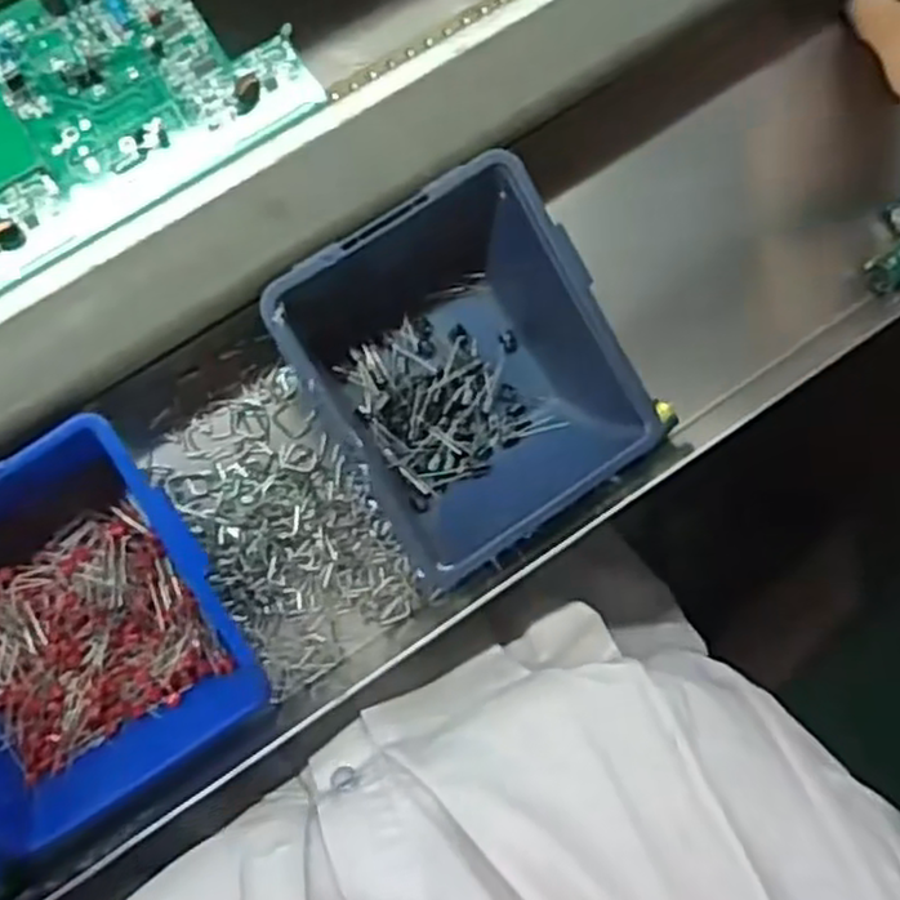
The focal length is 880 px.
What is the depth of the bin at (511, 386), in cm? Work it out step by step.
Opposite edges: (376, 218), (559, 513)
Real size ≈ 14.7 cm
Apparent size = √((559 - 376)² + (513 - 218)²) = 347 px
Distance = focal length × real size / apparent size = 880 × 14.7 / 347 = 37.3 cm
